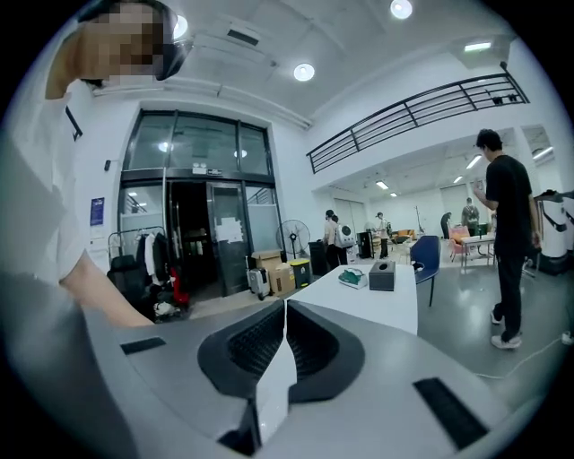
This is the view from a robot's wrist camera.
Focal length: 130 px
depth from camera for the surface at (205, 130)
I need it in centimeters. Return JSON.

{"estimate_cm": 254.9}

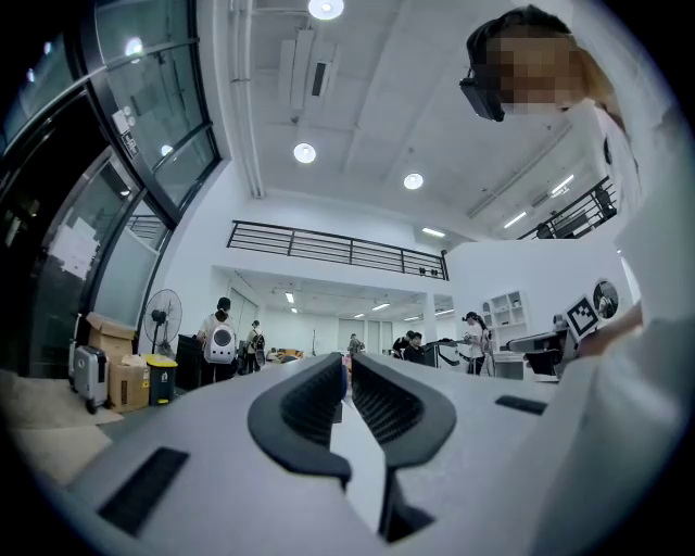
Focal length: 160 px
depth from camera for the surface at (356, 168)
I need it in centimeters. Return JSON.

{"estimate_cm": 458.1}

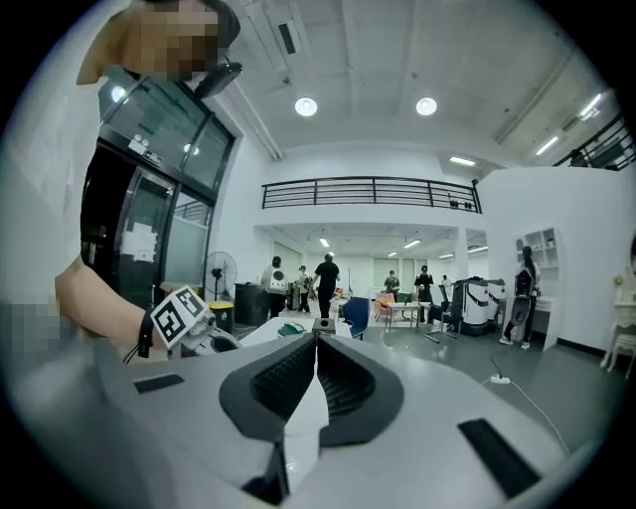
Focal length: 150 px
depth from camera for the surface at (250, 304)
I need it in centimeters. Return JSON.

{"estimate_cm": 272.5}

